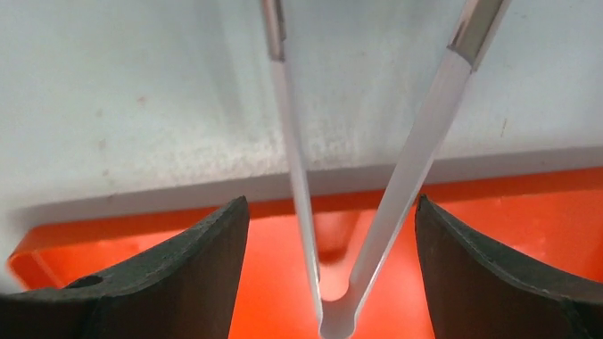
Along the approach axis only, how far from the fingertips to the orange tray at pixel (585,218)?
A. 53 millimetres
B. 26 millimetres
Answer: B.
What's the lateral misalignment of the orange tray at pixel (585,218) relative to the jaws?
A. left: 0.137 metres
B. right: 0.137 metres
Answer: B.
